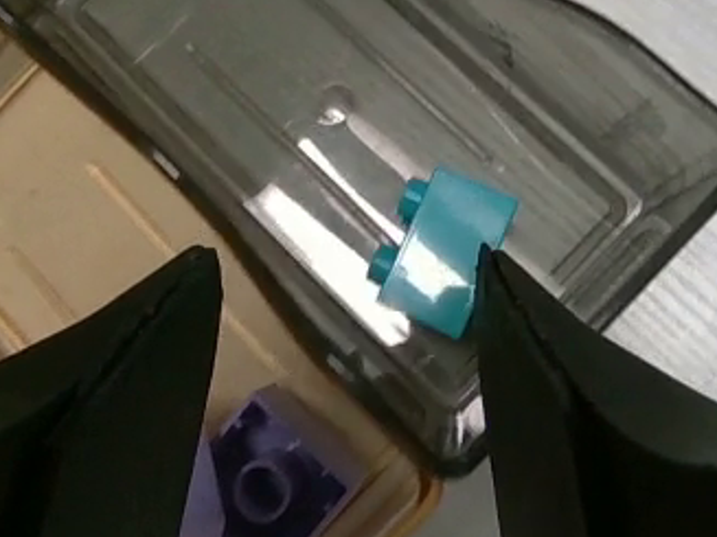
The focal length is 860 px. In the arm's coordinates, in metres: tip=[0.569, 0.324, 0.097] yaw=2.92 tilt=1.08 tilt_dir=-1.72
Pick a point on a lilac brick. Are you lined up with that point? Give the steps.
Lilac brick: at (286, 474)
Spot straight below the gripper: (372, 282)
Offset right in the picture ≈ -0.020 m
Offset up in the picture ≈ -0.041 m
Picture right, in the arm's axes = (cos(yaw), sin(yaw)) = (cos(2.92), sin(2.92)) = (-0.976, 0.220)
Picture up, in the arm's axes = (-sin(yaw), cos(yaw)) = (-0.220, -0.976)
Move = offset right × picture right + offset up × picture up = -0.020 × (-0.976, 0.220) + (-0.041) × (-0.220, -0.976) = (0.029, 0.036) m
New position = tip + move = (0.569, 0.324) + (0.029, 0.036) = (0.598, 0.360) m
Length of the move = √(0.029² + 0.036²) = 0.046 m
Lined up (within 0.02 m)? 0.046 ≥ 0.02, so no
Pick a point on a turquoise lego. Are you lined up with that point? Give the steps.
Turquoise lego: at (452, 215)
Spot straight below the gripper: (372, 282)
Offset right in the picture ≈ 0.017 m
Offset up in the picture ≈ 0.014 m
Picture right, in the arm's axes = (cos(yaw), sin(yaw)) = (cos(2.92), sin(2.92)) = (-0.976, 0.220)
Picture up, in the arm's axes = (-sin(yaw), cos(yaw)) = (-0.220, -0.976)
Move = offset right × picture right + offset up × picture up = 0.017 × (-0.976, 0.220) + 0.014 × (-0.220, -0.976) = (-0.020, -0.010) m
New position = tip + move = (0.569, 0.324) + (-0.020, -0.010) = (0.549, 0.314) m
Length of the move = √((-0.020)² + (-0.010)²) = 0.022 m
Lined up (within 0.02 m)? 0.022 ≥ 0.02, so no
